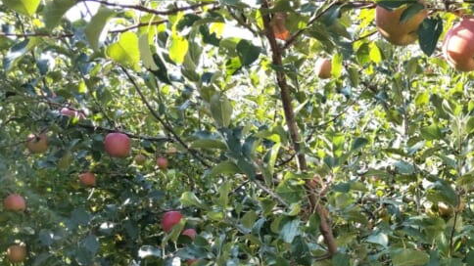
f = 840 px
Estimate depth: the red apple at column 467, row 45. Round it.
about 1.4 m
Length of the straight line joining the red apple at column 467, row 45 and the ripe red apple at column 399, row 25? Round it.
about 0.1 m
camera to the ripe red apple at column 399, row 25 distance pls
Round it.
about 1.4 m
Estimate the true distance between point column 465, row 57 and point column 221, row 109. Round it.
about 0.4 m
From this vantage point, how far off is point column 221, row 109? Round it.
about 1.3 m
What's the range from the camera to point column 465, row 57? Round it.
about 1.4 m
